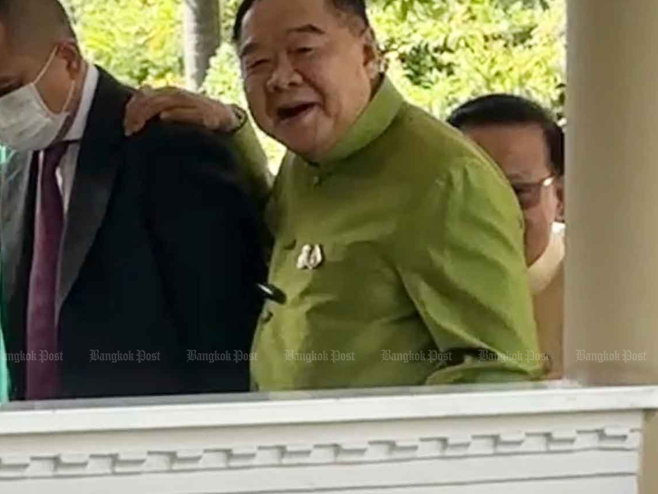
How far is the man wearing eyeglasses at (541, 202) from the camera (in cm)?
417.6
